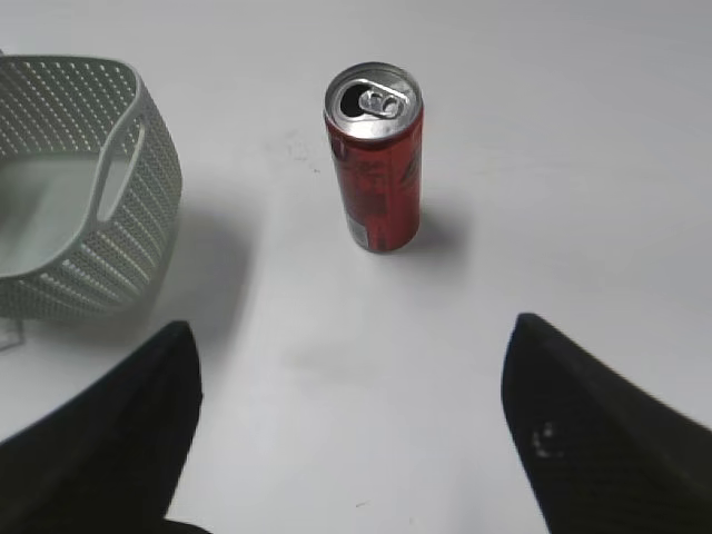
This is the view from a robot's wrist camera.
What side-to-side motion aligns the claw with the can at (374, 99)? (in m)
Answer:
right: 0.015 m
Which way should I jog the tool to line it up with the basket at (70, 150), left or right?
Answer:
left
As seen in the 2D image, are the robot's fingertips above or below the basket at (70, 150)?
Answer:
below
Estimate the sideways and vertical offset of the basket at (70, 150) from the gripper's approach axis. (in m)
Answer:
left: 0.199 m and down: 0.028 m
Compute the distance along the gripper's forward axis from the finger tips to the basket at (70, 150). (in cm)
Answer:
29.7 cm
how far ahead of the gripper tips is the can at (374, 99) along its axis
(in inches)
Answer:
7.6 in
